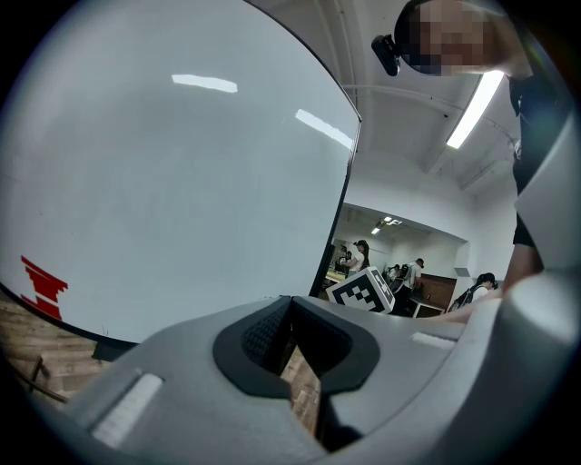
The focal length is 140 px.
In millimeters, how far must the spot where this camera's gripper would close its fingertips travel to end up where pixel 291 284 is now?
262

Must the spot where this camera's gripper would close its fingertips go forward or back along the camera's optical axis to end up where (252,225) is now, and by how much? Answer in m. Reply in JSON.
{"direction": "forward", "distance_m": 0.145}

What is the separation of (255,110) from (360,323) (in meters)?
0.335

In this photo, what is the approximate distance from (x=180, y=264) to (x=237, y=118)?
26.6 cm

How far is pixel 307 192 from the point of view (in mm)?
332

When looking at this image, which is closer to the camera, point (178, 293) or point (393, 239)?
point (178, 293)

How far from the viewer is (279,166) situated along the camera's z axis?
10.56 inches

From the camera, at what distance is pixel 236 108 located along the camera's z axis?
0.617 ft

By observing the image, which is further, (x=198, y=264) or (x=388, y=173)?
(x=388, y=173)

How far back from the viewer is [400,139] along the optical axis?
72.96 inches

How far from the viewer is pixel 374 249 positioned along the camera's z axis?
3.847 metres

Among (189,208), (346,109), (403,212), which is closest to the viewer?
(189,208)

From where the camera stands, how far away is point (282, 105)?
24.2 centimetres

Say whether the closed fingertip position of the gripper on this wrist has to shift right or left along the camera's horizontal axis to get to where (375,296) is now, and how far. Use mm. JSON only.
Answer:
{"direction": "right", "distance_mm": 102}

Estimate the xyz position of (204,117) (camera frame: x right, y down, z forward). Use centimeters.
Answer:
(-13.5, -18.1, 16.2)

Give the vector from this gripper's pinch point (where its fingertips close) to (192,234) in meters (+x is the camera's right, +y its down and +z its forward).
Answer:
(-0.160, -0.046, 0.078)

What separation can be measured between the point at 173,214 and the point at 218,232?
0.076m

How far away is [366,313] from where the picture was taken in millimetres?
70

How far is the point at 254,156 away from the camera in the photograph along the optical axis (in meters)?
0.232

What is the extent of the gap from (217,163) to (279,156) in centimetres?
12.6

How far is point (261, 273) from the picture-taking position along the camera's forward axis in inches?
11.26

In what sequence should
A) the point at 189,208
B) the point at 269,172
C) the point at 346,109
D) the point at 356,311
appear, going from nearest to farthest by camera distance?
the point at 356,311 → the point at 189,208 → the point at 269,172 → the point at 346,109

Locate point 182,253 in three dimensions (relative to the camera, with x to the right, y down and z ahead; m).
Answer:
(-0.167, 0.037, 0.181)

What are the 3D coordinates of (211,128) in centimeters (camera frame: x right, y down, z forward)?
(-12.4, -16.4, 17.4)

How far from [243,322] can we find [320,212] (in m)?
0.351

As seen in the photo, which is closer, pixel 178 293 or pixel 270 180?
pixel 178 293

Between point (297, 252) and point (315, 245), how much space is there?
2.85 inches
